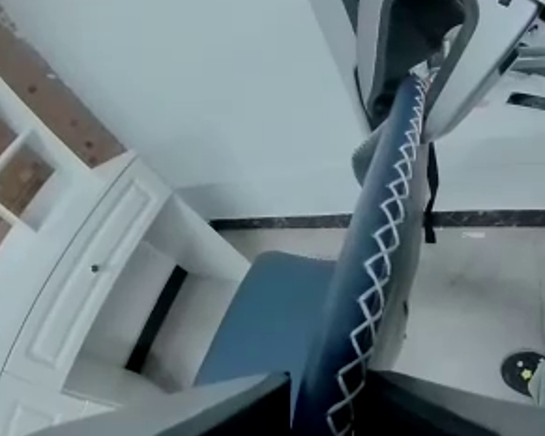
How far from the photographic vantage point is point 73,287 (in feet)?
1.994

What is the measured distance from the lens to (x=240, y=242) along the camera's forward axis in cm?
149.6

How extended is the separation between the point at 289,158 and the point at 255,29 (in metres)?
0.440

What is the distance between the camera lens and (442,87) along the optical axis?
0.130 m

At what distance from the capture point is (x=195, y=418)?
64 millimetres

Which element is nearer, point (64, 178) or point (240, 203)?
point (64, 178)

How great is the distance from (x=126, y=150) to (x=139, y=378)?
1.094m

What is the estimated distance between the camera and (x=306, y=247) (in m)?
1.230

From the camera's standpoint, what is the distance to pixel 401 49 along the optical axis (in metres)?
0.155

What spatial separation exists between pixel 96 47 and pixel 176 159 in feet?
1.855

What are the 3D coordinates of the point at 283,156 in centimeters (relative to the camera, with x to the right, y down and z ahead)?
(3.7, -21.8, 98.6)

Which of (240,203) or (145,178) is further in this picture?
(240,203)

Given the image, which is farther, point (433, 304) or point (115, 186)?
point (433, 304)

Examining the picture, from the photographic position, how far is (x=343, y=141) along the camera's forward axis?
32.69 inches

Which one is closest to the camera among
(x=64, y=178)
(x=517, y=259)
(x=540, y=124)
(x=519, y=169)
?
(x=540, y=124)

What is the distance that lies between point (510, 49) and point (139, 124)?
131.4 centimetres

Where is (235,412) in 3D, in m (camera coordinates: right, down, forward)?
(-0.012, 0.054, 0.069)

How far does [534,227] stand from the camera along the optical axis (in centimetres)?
72.2

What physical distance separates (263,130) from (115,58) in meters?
0.605

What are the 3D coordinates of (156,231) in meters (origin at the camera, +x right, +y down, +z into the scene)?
(-0.502, 0.053, 1.204)

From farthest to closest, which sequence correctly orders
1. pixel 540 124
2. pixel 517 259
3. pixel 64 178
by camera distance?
1. pixel 64 178
2. pixel 517 259
3. pixel 540 124

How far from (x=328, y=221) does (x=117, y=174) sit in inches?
32.13

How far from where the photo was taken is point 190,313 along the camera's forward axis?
138.0cm
